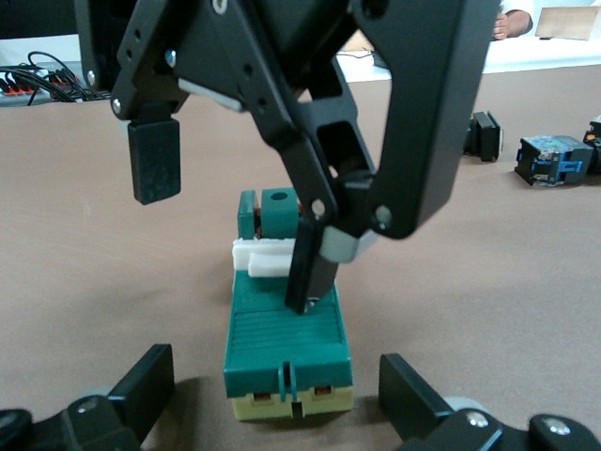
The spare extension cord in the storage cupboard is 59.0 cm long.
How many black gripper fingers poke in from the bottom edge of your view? There are two, one on each side.
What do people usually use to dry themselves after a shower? A towel
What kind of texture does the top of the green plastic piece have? It has fine parallel ridges running across it.
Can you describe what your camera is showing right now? A black robot gripper hangs over a tan tabletop in front of a green, white and cream plastic device, with black fingers at the bottom edge and cables and other small devices in the background.
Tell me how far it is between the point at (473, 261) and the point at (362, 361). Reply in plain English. The point at (473, 261) and the point at (362, 361) sit about 98 mm from each other.
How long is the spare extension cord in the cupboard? 59.0 cm
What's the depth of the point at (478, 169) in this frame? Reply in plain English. In camera coordinates, the point at (478, 169) has a depth of 319 mm.
